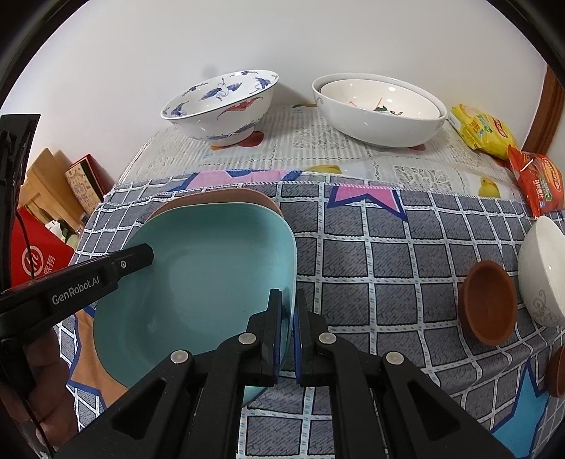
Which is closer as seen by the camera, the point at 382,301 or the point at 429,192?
the point at 382,301

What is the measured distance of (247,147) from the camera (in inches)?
11.18

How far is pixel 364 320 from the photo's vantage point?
0.147m

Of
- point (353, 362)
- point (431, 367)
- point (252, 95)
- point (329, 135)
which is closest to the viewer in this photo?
point (353, 362)

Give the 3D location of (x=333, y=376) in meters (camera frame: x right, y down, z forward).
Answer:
(0.016, 0.046, 0.062)

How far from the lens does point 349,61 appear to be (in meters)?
0.273

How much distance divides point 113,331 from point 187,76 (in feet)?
1.412

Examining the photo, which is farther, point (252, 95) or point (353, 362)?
point (252, 95)

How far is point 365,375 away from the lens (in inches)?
2.40

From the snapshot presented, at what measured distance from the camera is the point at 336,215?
19.9 centimetres

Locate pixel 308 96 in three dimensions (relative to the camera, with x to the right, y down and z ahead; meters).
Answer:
(0.040, -0.268, 0.340)

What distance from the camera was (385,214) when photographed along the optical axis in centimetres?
19.6

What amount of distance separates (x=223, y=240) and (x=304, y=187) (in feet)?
0.319

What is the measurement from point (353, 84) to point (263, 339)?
1.267 feet

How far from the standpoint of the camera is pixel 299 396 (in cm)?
11.3

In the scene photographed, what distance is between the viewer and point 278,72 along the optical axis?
0.302 meters

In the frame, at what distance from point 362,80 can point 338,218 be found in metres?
0.281

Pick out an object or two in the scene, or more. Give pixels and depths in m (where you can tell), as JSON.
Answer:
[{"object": "red snack bag", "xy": [540, 183]}, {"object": "grey checked cloth", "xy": [388, 261], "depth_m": 0.170}, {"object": "pale printed cloth", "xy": [317, 148], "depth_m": 0.264}, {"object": "yellow snack bag", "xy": [483, 130]}]
